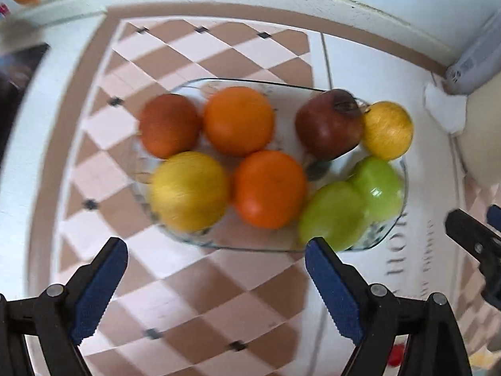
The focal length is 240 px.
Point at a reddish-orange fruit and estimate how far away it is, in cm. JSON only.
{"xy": [169, 126], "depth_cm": 18.1}
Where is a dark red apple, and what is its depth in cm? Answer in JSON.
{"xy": [329, 125], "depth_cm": 17.9}
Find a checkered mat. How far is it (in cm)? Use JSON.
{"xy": [198, 299], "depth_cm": 20.5}
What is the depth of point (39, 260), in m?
0.213
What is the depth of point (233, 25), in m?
0.286
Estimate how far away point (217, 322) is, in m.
0.198
